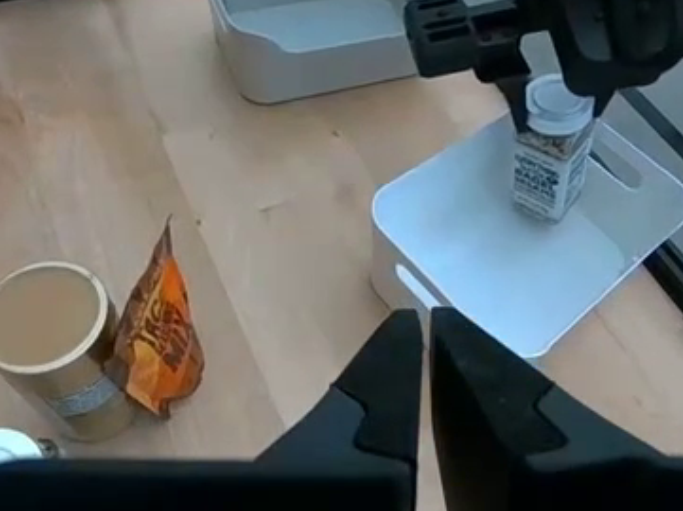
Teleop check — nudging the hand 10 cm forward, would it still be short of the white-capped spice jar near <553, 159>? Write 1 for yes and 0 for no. 1
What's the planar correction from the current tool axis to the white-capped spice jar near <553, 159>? 11.7 cm to the right / 4.8 cm down
